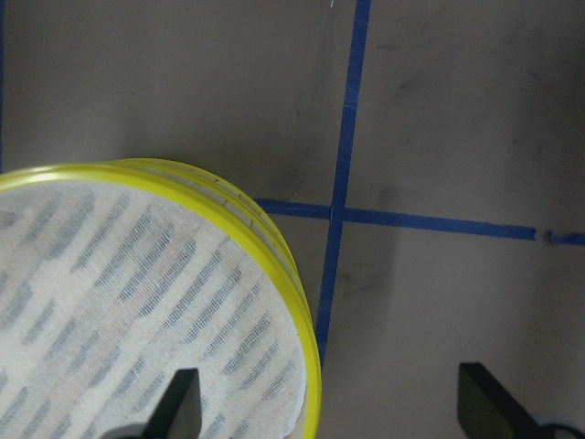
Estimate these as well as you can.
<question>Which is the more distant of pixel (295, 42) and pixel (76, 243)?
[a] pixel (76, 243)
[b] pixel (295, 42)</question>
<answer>b</answer>
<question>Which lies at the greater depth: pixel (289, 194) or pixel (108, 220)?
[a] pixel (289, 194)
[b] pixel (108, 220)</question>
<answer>a</answer>
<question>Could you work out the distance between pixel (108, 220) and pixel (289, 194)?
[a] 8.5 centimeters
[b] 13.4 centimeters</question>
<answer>b</answer>
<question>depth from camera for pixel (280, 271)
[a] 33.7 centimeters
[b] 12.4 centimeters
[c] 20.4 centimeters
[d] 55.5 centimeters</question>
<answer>c</answer>
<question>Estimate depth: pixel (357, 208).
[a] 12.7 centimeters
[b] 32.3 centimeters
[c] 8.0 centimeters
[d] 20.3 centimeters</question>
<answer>b</answer>
